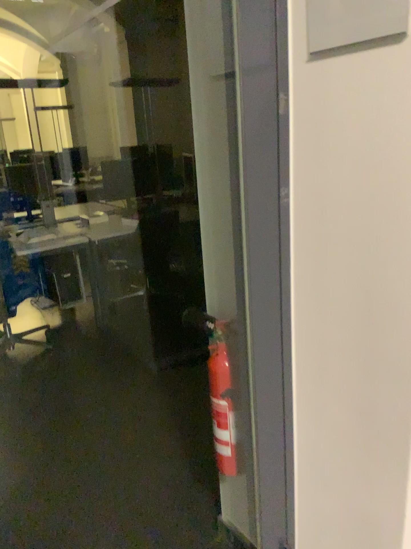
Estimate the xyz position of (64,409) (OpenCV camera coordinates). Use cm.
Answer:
(-79, 80, 258)

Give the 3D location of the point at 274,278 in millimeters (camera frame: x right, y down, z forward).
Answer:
(163, 24, 1068)

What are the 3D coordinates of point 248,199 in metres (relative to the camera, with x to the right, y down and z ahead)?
(0.10, -0.15, 0.99)

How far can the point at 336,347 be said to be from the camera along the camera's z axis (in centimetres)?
103

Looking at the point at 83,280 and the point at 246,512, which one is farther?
the point at 83,280

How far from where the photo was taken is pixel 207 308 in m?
1.45

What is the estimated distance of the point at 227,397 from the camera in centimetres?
131

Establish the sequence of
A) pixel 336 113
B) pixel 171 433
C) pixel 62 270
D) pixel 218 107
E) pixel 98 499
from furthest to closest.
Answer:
pixel 62 270
pixel 171 433
pixel 98 499
pixel 218 107
pixel 336 113

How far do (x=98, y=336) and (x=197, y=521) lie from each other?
76.9 inches

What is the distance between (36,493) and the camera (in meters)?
1.98

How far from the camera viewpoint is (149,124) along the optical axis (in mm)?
4539

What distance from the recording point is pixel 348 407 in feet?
3.41

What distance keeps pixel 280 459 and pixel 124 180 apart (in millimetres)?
3354

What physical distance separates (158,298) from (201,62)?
304 centimetres

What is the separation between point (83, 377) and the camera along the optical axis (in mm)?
2920

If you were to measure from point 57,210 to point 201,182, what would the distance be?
10.2 feet

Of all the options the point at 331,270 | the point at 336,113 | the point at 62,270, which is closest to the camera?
the point at 336,113

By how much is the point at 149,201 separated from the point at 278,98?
344 cm

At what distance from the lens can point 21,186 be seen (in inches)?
167

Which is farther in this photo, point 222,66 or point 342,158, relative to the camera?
point 222,66

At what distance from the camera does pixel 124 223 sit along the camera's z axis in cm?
396

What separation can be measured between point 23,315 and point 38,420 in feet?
3.29
